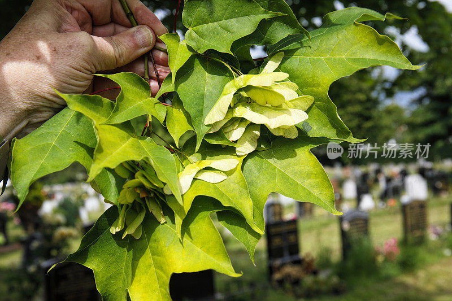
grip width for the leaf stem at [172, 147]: 0.2 cm.
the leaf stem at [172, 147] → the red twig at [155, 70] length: 7.5 cm.
